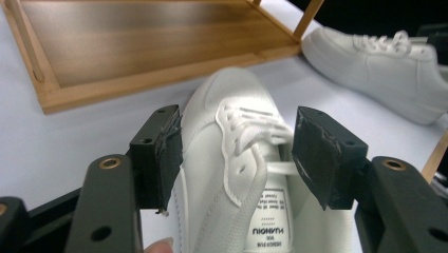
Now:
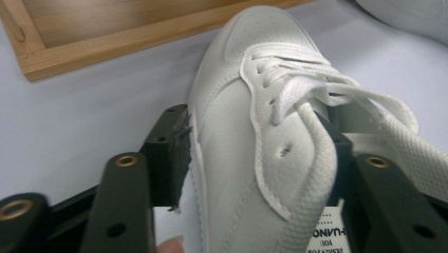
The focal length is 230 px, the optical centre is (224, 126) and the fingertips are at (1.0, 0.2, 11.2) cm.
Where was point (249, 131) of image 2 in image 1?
[220, 158]
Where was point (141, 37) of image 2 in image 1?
[137, 83]
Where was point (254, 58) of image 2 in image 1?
[225, 108]
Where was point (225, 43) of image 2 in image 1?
[206, 95]
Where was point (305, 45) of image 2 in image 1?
[264, 100]
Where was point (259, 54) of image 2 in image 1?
[229, 105]
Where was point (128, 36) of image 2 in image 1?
[127, 81]
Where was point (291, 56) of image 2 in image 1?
[251, 108]
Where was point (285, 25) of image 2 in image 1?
[251, 84]
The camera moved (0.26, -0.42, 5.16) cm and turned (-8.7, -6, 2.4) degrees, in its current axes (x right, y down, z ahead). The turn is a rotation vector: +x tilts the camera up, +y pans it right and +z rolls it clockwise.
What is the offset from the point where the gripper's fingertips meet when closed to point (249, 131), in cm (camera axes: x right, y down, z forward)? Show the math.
Same point in image 1: (220, 158)
Lens distortion: small
Corrected for the turn = (220, 158) rotated by (8.7, 6, -2.4) degrees = (245, 123)
Shift in y = 123 - 131 = -8 px, too small to triangulate
Depth: about 9.6 cm
Right of the camera = (x - centre x) * depth / focal length = (249 - 224) * 9.6 / 230 = 1.0 cm
Down from the camera = (y - centre y) * depth / focal length = (131 - 126) * 9.6 / 230 = 0.2 cm
From the fingertips = (right, down, depth) - fingertips = (1.0, 0.2, 9.6) - (1.0, 0.2, 11.2) = (0.0, 0.0, -1.6) cm
Is that point where the fingertips would close? yes
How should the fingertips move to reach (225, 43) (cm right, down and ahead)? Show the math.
Same point in image 1: (206, 95)
Lens distortion: small
Corrected for the turn = (206, 95) rotated by (8.7, 6, -2.4) degrees = (228, 59)
Shift in y = 59 - 43 = 16 px
Pixels from centre = 59 - 126 = -67 px
Depth = (focal length * move down - pixels from centre * move ahead) / shift = (230 * (-0.42) - (-67) * 5.16) / 16 = (-96.6 - (-345.72)) / 16 = 249.12 / 16 = 15.6 cm
Right of the camera = (x - centre x) * depth / focal length = (225 - 224) * 15.6 / 230 = 0.1 cm
Down from the camera = (y - centre y) * depth / focal length = (43 - 126) * 15.6 / 230 = -5.6 cm
From the fingertips = (right, down, depth) - fingertips = (0.1, -5.6, 15.6) - (1.0, 0.2, 11.2) = (-0.9, -5.8, 4.4) cm
Is that point where the fingertips would close? no
